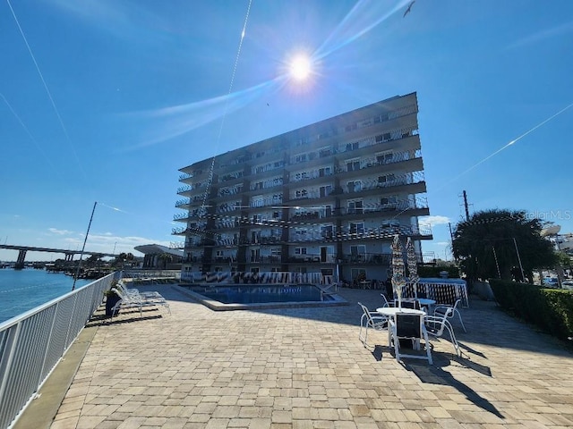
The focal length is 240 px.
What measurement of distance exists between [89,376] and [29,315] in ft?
5.37

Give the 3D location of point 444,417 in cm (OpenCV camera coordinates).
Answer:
(173, 223, 267)

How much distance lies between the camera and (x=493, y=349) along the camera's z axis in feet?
16.5

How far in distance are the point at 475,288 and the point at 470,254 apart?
2.51 m

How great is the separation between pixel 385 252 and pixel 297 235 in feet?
30.7

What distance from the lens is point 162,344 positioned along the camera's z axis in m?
5.16

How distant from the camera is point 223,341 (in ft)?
17.5

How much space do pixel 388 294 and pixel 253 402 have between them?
38.9 feet

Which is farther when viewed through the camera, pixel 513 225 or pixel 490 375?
pixel 513 225

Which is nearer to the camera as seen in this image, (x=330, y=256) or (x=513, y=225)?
(x=513, y=225)

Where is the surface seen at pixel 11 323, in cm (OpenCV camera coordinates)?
(-251, 100, 222)

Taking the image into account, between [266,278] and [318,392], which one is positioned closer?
[318,392]

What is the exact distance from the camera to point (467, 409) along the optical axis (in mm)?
2820

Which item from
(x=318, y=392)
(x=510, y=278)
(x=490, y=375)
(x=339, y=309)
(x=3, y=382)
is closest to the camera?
(x=3, y=382)

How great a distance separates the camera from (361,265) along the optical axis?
23078mm

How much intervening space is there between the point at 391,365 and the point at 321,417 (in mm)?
2099

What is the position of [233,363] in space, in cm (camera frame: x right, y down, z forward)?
(-91, 254, 415)

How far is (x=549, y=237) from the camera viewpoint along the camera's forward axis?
18297 mm

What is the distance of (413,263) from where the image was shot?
7.05 meters

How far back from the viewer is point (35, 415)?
258 cm

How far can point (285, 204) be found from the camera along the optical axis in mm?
28312

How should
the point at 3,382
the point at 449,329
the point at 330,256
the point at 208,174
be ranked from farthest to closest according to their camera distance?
the point at 208,174, the point at 330,256, the point at 449,329, the point at 3,382

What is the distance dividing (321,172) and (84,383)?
1035 inches
